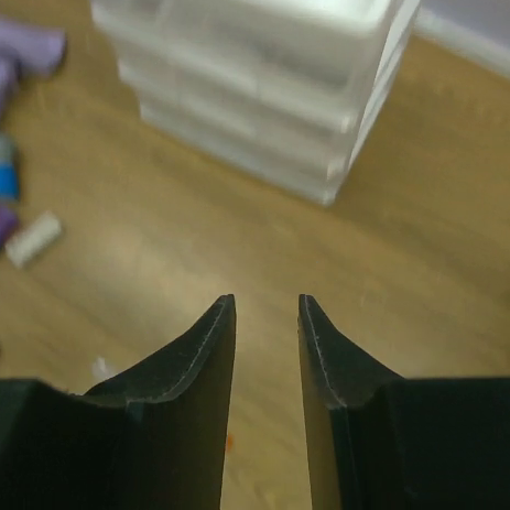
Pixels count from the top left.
Input: Suppose you drive the end effector forward by 0.5 m. Would you still come up short of the purple-capped pen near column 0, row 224? Yes or no?
Output: no
Input: How far should the hand move laterally to line up with the purple-capped pen in m?
Output: 0.273 m to the left
